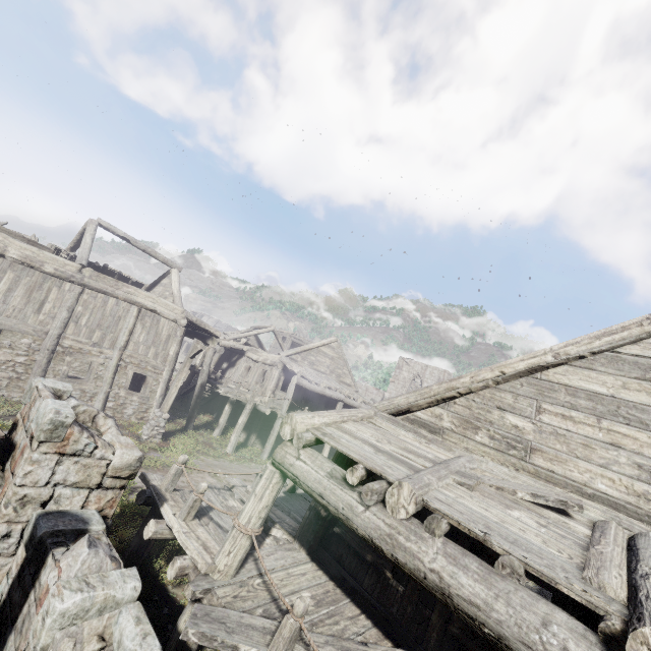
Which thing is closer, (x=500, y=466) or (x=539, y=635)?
(x=539, y=635)

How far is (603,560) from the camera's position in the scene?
10.8 ft

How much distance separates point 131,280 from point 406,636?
22.9 metres

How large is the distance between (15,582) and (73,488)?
1.04m

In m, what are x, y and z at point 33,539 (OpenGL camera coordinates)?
(-3.46, -2.53, -3.85)

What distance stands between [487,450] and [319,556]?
3.87 metres

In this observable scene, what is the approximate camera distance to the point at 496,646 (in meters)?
2.97

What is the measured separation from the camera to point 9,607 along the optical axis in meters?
3.74

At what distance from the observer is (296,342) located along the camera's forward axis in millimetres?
46750

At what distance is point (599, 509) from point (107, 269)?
24.5 m

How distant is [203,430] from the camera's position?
19.2m

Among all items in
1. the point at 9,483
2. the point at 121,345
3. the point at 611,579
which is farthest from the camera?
the point at 121,345

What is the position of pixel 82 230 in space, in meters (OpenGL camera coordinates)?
(-13.50, 5.29, -18.11)

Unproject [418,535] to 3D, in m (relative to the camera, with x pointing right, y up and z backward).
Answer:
(1.08, -2.43, -3.76)

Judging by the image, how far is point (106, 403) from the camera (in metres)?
14.8

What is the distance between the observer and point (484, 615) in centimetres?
306

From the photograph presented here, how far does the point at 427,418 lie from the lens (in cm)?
672

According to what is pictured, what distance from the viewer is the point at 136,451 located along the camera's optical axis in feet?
16.5

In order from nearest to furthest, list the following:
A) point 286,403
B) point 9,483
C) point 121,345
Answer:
point 9,483 → point 121,345 → point 286,403

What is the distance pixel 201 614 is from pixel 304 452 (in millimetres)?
2404

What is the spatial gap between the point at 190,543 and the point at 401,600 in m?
3.61

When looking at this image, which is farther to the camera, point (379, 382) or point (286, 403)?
point (379, 382)
